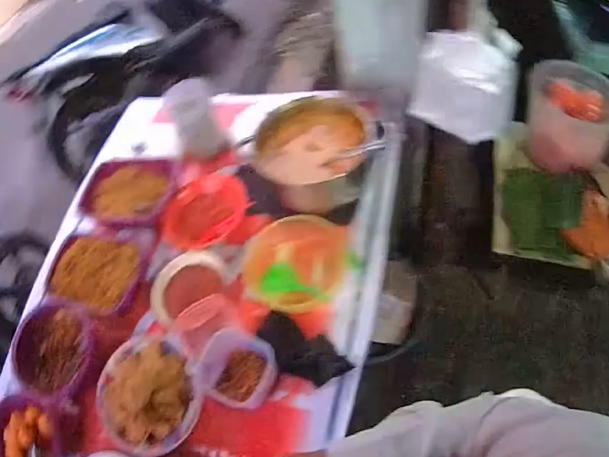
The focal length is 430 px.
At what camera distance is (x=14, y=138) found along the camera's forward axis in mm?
2019

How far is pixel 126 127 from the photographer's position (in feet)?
3.898

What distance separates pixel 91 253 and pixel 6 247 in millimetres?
882

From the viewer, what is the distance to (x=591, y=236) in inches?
37.63

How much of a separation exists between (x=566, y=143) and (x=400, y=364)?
3.017 ft

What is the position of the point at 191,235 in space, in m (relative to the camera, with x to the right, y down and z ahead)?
(-0.248, 0.013, 0.915)

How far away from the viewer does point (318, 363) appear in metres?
0.731

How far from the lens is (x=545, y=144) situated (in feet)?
3.502

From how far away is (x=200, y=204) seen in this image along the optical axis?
36.41 inches

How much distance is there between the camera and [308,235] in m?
0.898

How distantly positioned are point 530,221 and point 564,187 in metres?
0.144

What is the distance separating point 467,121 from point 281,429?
0.671m

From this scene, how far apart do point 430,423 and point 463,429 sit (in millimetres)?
31

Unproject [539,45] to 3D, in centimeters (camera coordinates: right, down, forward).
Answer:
(78.1, -63.5, 119.0)

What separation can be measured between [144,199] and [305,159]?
0.399m

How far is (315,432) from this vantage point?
686mm

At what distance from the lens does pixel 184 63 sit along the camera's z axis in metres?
2.021

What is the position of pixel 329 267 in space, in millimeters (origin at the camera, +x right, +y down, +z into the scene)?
(50, 80, 867)
